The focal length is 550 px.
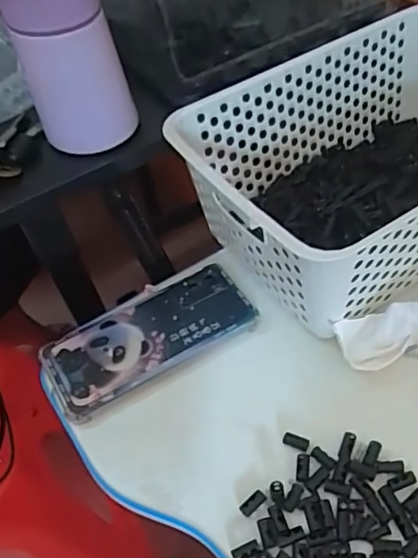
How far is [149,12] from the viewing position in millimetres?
553

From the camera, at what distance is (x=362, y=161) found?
0.563 metres

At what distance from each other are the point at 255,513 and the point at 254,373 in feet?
0.379

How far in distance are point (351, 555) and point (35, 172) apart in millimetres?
374

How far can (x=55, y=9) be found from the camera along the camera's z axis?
0.403 metres

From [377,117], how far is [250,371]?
0.329 metres

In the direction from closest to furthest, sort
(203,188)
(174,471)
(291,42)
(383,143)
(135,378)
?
1. (174,471)
2. (135,378)
3. (203,188)
4. (291,42)
5. (383,143)

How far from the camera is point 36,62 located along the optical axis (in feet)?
1.436

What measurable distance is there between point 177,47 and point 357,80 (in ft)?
0.581

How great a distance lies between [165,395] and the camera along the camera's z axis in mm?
434

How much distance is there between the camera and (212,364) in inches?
17.59

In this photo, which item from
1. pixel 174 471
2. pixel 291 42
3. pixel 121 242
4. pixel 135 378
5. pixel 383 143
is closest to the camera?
pixel 174 471

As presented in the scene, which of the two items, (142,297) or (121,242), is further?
(121,242)

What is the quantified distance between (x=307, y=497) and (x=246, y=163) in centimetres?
31.4

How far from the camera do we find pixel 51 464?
67.3cm

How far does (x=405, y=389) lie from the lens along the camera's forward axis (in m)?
0.395

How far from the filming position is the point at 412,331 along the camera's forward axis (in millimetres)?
394

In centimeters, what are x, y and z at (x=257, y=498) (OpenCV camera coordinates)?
(3.2, 14.6, 35.3)

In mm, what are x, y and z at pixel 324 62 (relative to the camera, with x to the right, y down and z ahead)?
(109, -199, 528)

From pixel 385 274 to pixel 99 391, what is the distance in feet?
0.766

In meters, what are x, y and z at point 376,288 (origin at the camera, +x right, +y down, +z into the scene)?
(0.129, 0.007, 0.415)

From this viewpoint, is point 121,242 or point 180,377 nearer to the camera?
point 180,377

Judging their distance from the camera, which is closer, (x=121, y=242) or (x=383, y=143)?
(x=383, y=143)
